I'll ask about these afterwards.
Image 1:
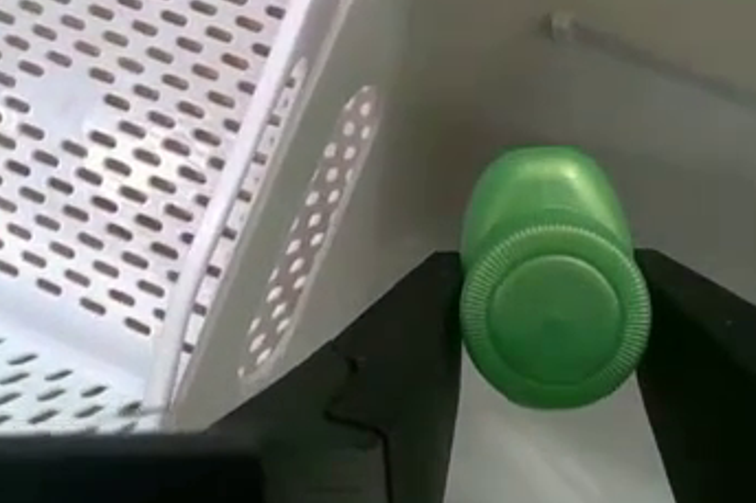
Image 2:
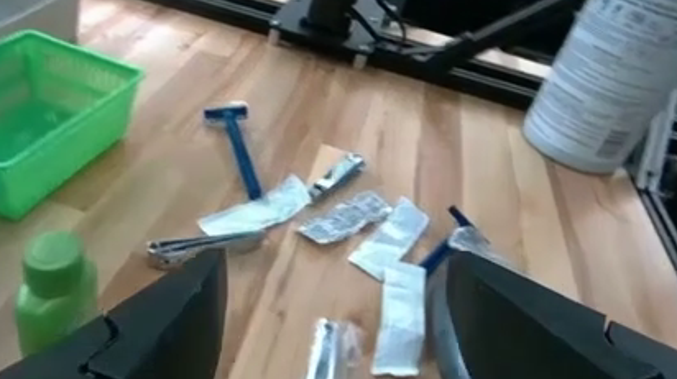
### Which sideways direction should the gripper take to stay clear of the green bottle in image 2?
right

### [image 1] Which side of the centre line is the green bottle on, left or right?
right

